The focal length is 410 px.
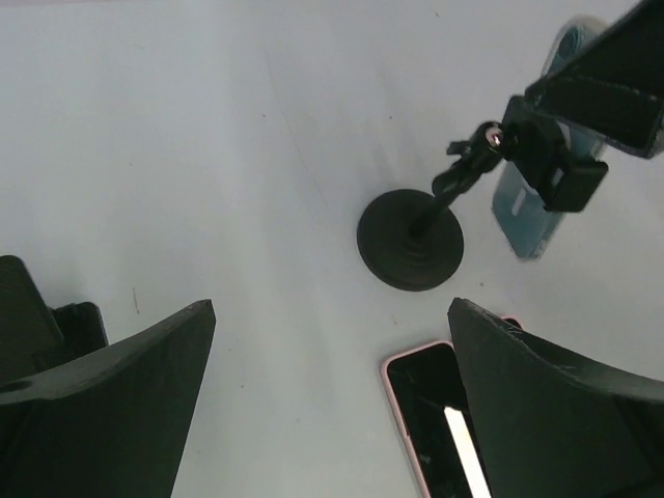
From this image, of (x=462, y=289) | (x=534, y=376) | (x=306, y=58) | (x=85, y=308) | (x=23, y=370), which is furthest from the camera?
(x=306, y=58)

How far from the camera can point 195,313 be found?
131mm

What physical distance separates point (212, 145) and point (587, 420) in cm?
44.1

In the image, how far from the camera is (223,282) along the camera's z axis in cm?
38.6

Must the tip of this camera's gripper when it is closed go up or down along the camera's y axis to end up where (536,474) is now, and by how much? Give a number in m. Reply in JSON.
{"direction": "down", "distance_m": 0.029}

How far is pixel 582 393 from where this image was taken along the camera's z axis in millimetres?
68

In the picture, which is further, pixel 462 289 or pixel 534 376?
pixel 462 289

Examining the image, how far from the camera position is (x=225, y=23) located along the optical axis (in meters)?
0.52

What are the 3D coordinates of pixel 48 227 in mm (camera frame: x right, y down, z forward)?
(-273, -23, 381)

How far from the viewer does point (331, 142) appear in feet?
1.54

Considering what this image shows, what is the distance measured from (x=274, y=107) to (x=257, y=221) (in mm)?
152

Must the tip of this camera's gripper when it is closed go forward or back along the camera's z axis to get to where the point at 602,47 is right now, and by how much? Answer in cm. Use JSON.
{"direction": "forward", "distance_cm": 4.8}

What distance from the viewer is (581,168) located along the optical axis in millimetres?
230

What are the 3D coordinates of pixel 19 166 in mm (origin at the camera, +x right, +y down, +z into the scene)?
(-316, -86, 401)

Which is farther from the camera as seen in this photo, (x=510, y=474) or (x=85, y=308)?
(x=85, y=308)

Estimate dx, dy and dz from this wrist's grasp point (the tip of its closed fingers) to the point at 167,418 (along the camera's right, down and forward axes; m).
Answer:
(-0.044, 0.027, -0.041)

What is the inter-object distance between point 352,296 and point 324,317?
36 mm

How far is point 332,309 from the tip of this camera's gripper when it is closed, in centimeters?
24.5

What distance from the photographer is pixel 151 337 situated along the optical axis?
0.11 meters

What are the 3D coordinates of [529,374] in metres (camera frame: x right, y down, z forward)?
(0.042, 0.026, 0.087)

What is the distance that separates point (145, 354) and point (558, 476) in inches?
3.66

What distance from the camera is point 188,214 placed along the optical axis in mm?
408

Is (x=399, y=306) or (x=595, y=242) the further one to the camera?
(x=595, y=242)

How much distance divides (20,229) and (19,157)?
0.273 feet

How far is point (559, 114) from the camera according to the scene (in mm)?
222

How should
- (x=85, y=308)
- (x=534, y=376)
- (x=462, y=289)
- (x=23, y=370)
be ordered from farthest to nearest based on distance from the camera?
(x=462, y=289) → (x=85, y=308) → (x=23, y=370) → (x=534, y=376)

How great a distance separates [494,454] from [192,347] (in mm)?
94
